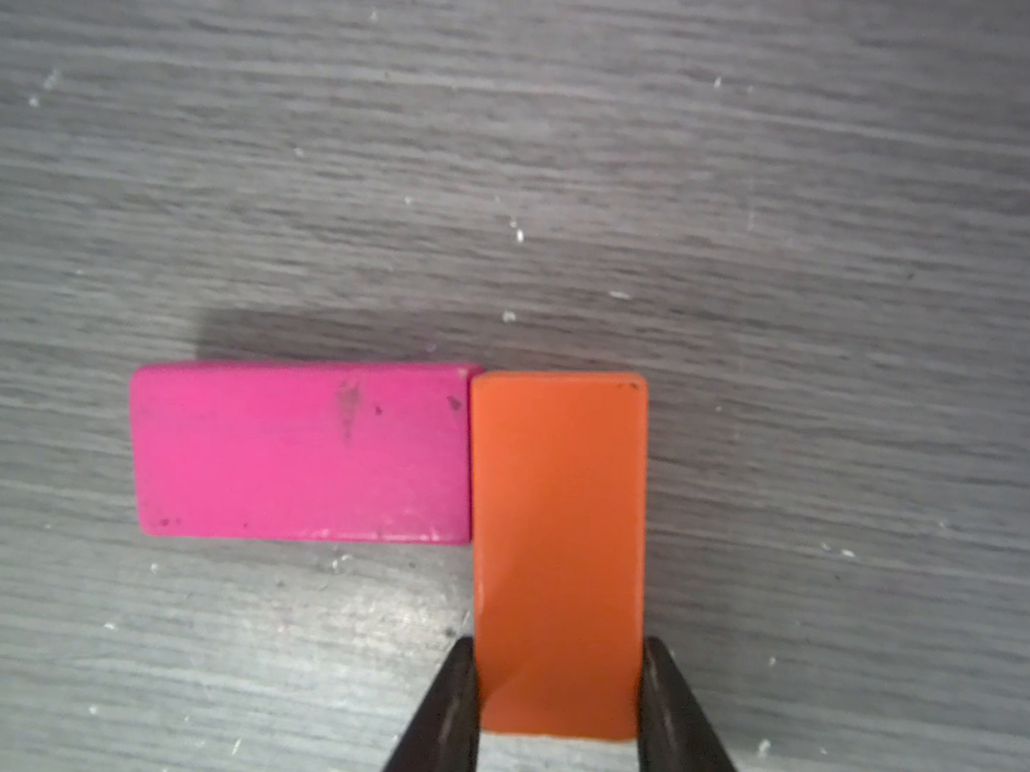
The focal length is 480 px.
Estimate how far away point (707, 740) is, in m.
0.07
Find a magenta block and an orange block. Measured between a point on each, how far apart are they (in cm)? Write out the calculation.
Magenta block: pixel (276, 451), depth ≈ 8.2 cm
Orange block: pixel (558, 427), depth ≈ 7.7 cm
Offset across the image ≈ 4.8 cm
Depth offset = 8.2 - 7.7 = 0.5 cm
Straight-line distance = √(offset across the image² + depth offset²) = √(4.8² + 0.5²) = 4.8 cm
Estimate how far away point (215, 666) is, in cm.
10.3
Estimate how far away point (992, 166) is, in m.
0.09
